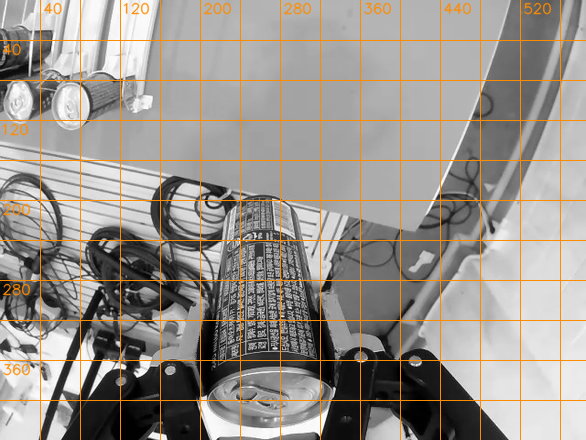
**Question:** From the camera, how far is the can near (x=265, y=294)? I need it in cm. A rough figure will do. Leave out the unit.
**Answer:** 13

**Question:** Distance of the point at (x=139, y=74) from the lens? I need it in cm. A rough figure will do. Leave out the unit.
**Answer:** 38

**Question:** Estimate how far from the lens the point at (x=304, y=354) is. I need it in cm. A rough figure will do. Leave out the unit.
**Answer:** 11

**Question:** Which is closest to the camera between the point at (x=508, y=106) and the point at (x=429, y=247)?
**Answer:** point at (x=508, y=106)

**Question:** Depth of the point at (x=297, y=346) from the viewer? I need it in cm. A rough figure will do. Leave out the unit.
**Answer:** 11

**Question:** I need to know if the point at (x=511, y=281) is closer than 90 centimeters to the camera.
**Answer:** Nope

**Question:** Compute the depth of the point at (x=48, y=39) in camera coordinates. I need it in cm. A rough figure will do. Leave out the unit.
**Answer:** 32

